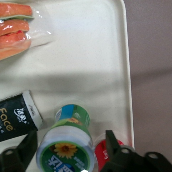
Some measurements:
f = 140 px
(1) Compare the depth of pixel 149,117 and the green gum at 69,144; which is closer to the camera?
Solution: The green gum at 69,144
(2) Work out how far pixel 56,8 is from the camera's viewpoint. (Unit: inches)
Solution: 6.7 inches
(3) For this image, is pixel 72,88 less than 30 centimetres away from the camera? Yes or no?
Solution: Yes
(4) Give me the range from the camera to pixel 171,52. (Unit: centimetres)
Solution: 18.6 centimetres
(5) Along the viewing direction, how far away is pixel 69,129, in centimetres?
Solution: 13.1 centimetres
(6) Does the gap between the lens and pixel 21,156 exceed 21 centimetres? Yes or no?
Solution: No
